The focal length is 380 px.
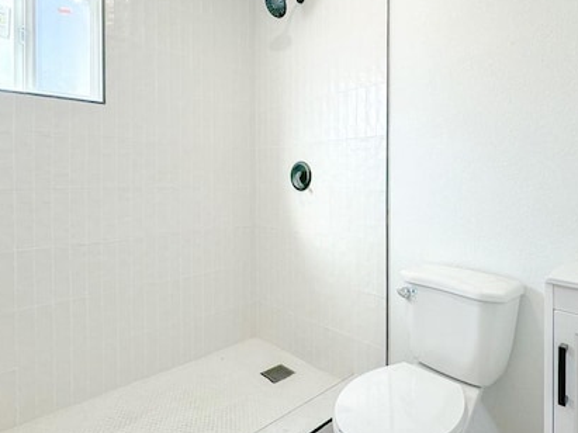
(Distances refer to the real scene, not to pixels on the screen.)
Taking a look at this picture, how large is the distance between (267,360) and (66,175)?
140 cm

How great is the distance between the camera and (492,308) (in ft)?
4.05

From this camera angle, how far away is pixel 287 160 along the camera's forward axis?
2258mm

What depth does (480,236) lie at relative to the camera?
54.7 inches

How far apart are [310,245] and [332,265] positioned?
189 mm

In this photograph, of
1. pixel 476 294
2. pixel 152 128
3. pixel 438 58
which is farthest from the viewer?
pixel 152 128

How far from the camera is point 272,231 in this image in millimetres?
2418

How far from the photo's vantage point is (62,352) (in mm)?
1989

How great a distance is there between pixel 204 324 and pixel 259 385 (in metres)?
0.52

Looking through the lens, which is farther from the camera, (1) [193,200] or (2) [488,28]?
(1) [193,200]

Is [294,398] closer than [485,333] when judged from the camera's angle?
No

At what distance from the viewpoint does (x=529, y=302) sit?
4.19 feet

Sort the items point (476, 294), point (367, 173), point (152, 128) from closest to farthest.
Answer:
point (476, 294) < point (367, 173) < point (152, 128)

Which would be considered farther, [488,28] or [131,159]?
[131,159]

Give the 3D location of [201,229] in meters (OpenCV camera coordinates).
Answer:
(-0.48, 0.06, 2.34)

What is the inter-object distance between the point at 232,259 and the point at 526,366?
66.3 inches

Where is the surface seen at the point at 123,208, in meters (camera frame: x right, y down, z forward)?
(-0.80, -0.05, 2.08)

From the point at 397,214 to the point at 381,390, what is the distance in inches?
29.0

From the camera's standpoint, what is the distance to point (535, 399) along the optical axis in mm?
1298

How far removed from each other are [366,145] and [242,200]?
38.7 inches

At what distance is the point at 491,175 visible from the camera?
1330 mm

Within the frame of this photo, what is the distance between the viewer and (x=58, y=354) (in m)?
1.98

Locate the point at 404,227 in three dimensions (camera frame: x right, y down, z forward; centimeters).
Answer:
(52, 4, 167)
